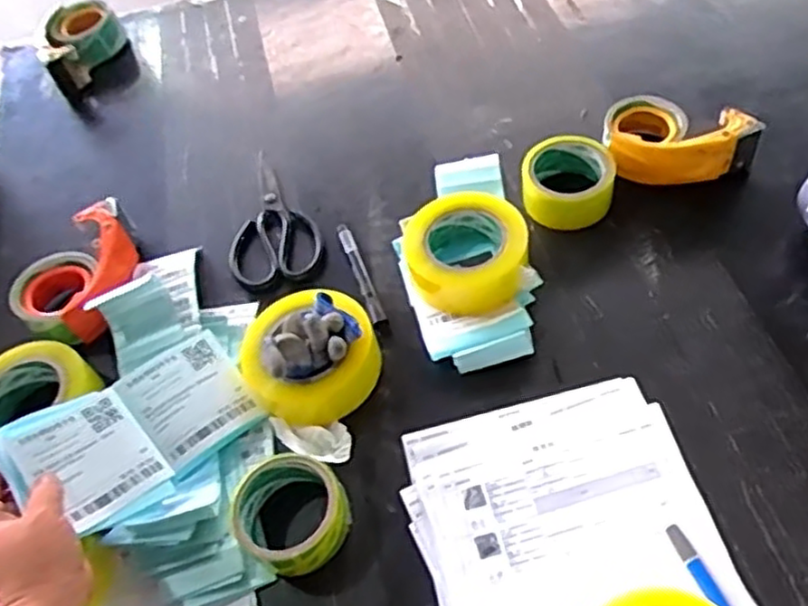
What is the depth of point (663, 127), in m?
0.776
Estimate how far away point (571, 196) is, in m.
0.768
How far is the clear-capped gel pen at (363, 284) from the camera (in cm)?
76.5
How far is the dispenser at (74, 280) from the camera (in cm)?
78.4
